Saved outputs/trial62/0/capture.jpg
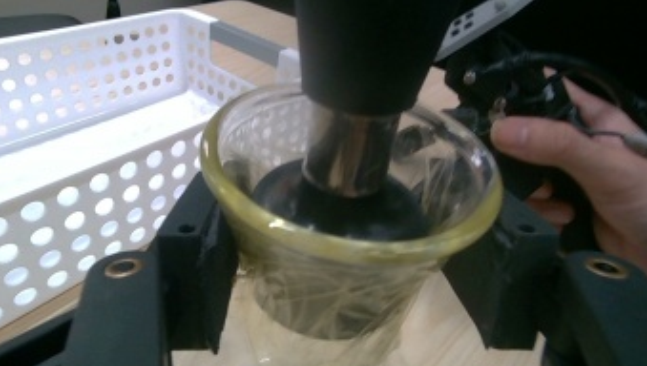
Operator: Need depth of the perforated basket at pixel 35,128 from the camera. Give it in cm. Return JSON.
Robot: {"result_cm": 29.0}
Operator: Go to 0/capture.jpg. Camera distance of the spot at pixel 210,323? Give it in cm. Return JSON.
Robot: {"result_cm": 7.5}
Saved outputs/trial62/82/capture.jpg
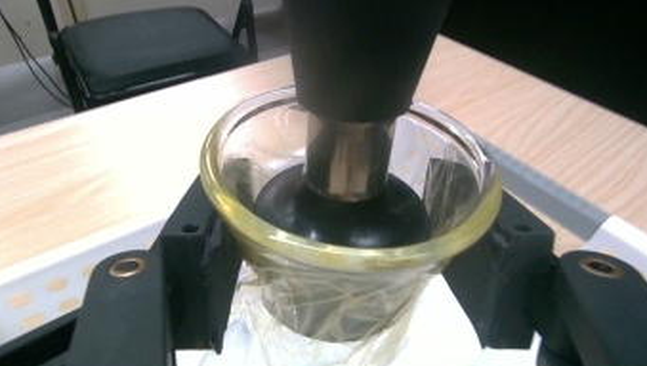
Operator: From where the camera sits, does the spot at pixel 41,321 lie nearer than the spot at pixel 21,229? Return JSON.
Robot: {"result": true}
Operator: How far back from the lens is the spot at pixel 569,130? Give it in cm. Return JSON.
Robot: {"result_cm": 40.1}
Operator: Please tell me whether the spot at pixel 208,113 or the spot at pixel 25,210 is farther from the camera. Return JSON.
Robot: {"result": "spot at pixel 208,113"}
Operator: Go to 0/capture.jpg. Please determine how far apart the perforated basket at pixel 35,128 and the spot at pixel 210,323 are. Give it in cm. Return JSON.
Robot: {"result_cm": 29.6}
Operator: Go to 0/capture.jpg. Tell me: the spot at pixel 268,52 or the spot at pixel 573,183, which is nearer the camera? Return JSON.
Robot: {"result": "spot at pixel 573,183"}
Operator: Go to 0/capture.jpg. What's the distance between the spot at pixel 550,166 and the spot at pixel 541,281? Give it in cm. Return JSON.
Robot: {"result_cm": 15.8}
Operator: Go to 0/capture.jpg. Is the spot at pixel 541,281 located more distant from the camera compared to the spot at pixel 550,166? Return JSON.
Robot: {"result": false}
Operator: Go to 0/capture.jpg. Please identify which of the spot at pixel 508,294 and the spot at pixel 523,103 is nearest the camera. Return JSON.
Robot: {"result": "spot at pixel 508,294"}
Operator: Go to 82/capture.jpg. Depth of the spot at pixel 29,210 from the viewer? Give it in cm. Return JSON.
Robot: {"result_cm": 27.5}
